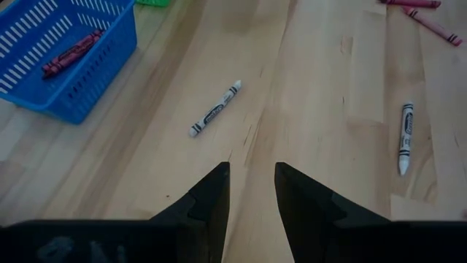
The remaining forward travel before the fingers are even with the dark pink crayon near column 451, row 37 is 25.0 centimetres.
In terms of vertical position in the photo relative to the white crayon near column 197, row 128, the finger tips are further down.
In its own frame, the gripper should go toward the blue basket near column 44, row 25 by 23.0 centimetres left and 8.1 centimetres up.
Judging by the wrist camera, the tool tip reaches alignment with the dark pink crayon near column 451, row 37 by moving up.
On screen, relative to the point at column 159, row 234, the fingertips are higher.
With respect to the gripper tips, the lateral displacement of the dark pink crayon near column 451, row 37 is 28.4 centimetres right.
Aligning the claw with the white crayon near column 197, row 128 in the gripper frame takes 4.9 centimetres left and 2.2 centimetres down.
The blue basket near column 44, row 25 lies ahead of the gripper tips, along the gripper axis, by 19.8 centimetres.
